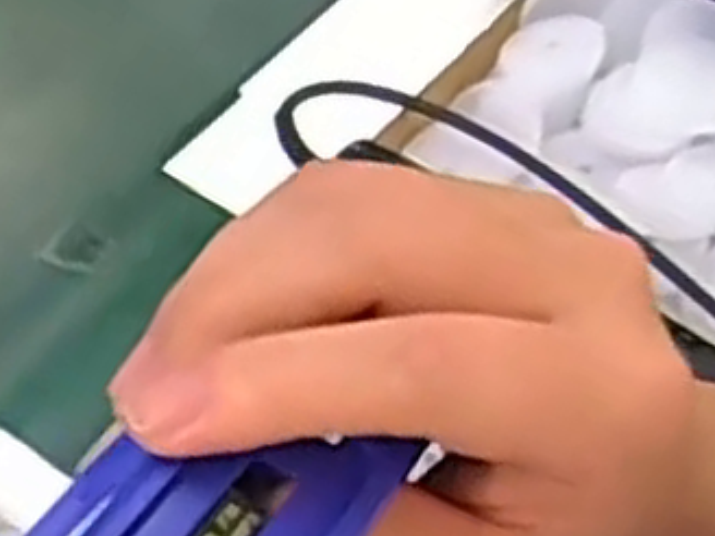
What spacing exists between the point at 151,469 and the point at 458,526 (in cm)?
6.3

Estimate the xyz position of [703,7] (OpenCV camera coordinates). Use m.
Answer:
(0.165, -0.125, 0.724)

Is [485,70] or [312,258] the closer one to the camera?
[312,258]

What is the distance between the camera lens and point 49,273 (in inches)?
28.03

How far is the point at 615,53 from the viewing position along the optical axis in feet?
2.38

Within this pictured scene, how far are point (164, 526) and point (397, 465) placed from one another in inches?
1.56

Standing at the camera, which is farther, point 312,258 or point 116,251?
point 116,251

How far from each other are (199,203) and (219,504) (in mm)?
483

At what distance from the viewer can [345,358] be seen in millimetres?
258

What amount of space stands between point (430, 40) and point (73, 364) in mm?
246

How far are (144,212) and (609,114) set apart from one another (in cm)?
22.3

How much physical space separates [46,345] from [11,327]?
0.02 metres

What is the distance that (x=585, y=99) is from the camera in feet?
2.36

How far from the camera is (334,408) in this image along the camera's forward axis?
258 millimetres

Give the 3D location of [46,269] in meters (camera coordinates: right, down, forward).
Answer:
(-0.140, 0.000, 0.714)

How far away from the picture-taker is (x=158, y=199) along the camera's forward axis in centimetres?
74.1

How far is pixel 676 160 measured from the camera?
0.69 metres

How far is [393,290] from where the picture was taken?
0.895 feet

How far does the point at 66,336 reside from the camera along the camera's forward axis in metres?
0.69

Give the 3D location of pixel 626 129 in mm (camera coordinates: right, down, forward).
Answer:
(124, -64, 704)
